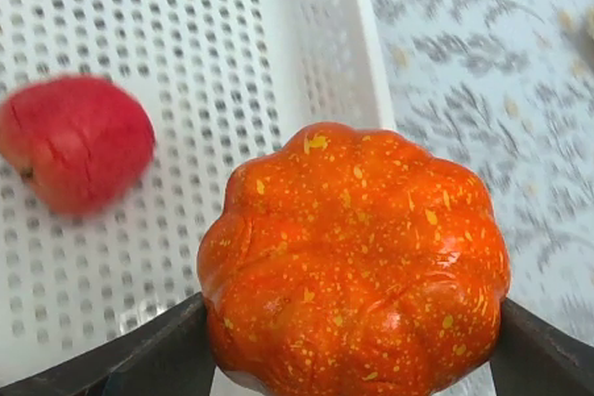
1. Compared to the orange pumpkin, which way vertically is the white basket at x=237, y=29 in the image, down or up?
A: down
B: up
B
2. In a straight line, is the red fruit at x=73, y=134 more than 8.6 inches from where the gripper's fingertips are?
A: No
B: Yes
A
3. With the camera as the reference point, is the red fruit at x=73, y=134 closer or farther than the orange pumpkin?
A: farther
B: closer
A
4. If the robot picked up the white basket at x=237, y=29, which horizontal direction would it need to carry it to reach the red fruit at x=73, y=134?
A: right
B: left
B
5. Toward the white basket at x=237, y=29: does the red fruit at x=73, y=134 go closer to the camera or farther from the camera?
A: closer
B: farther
B
